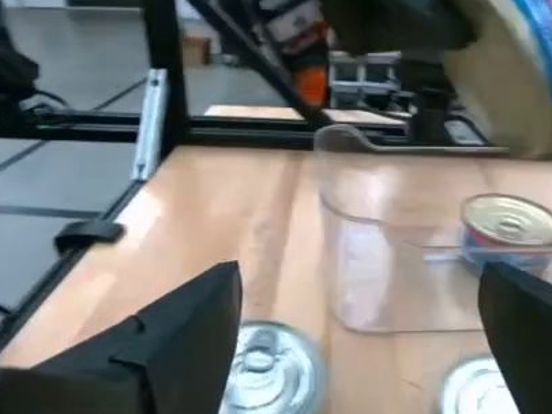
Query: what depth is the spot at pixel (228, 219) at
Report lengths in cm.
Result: 47.6 centimeters
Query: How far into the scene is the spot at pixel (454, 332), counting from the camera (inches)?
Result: 12.8 inches
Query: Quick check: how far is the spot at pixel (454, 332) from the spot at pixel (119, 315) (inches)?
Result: 10.2 inches
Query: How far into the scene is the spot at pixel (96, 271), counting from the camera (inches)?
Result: 16.0 inches
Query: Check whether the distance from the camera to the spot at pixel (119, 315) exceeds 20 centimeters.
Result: yes
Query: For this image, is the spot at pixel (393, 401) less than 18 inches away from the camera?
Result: yes
